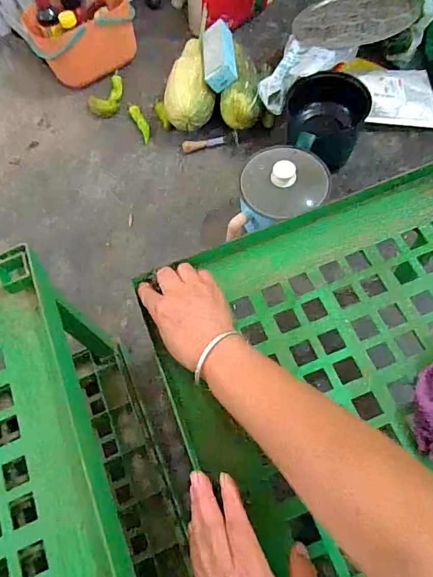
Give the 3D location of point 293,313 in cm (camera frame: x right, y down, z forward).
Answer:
(9.0, 2.9, 46.8)

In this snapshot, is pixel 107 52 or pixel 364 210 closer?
pixel 364 210

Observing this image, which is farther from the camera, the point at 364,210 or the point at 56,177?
the point at 56,177

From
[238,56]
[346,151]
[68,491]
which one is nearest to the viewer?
[68,491]

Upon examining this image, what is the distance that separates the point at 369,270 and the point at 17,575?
473 mm

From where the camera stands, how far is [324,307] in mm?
469

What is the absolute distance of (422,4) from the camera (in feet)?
2.939

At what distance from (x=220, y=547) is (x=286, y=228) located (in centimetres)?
34.9

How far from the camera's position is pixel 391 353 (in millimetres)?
441

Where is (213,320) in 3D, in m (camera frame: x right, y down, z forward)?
(-0.003, 0.033, 0.415)

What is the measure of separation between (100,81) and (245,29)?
43.4 centimetres

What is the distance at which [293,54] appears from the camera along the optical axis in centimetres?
93.8

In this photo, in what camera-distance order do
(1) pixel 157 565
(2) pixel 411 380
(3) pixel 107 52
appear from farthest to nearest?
(3) pixel 107 52 → (1) pixel 157 565 → (2) pixel 411 380

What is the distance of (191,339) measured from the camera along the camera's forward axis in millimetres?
400

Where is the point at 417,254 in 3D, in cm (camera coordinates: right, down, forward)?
(24.5, -4.2, 48.8)

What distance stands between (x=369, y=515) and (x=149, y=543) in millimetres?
503

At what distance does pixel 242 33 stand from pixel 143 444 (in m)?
1.098

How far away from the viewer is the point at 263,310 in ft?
1.549

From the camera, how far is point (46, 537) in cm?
36.7

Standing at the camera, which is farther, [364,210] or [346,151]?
[346,151]

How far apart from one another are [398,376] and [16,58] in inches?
54.54

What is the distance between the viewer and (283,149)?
2.546 ft

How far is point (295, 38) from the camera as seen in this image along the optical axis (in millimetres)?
963
